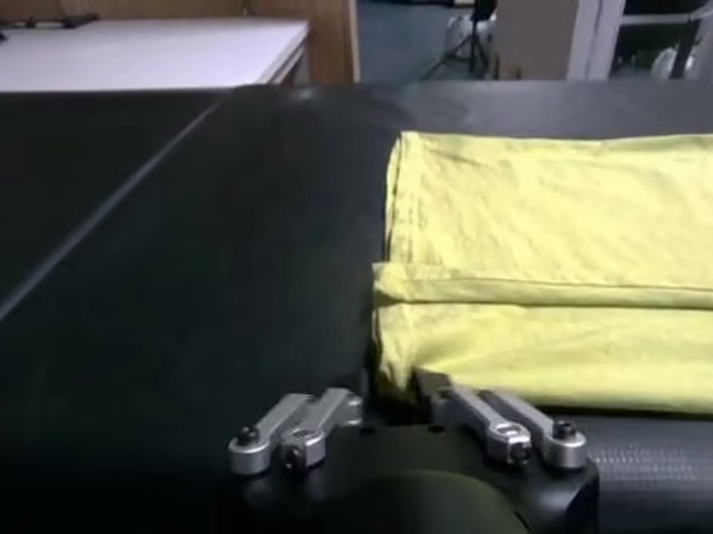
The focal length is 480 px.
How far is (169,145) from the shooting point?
0.534 m

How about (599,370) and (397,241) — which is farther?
(397,241)

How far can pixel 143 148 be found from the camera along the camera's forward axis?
53.1 centimetres

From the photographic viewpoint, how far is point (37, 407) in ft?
0.882

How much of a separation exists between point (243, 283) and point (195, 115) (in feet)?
1.143

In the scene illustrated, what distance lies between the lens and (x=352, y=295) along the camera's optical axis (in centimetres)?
32.5

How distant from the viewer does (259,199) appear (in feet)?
1.419

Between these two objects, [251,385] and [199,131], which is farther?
[199,131]

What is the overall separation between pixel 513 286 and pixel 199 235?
0.248 metres

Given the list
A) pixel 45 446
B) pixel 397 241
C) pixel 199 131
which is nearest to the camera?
pixel 45 446

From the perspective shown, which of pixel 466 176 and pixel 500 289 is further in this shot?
pixel 466 176

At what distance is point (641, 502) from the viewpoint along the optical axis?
198 mm

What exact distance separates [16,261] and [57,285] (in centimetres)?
5.7

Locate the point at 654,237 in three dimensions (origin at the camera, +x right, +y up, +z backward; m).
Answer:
(0.217, 0.022, -0.339)

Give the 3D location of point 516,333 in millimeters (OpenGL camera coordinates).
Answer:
(94, -39, -277)

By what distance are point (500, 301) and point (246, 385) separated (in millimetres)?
159

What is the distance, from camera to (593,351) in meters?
0.268

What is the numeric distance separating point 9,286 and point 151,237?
0.339ft

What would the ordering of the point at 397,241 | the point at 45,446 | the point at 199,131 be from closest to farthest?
the point at 45,446 → the point at 397,241 → the point at 199,131

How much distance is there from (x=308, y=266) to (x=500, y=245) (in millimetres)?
139

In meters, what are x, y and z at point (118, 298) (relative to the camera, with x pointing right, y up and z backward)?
(-0.166, -0.022, -0.337)

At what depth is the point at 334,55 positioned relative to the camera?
1.228m

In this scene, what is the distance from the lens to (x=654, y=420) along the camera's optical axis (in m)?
0.249
